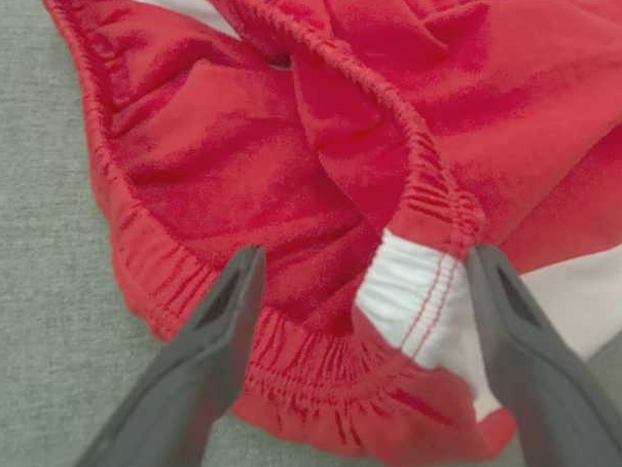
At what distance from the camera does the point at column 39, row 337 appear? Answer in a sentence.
The depth is 5 in.
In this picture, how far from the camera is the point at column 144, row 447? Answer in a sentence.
It's roughly 3 in from the lens.
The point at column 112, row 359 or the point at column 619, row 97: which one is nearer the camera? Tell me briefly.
Should be the point at column 112, row 359.
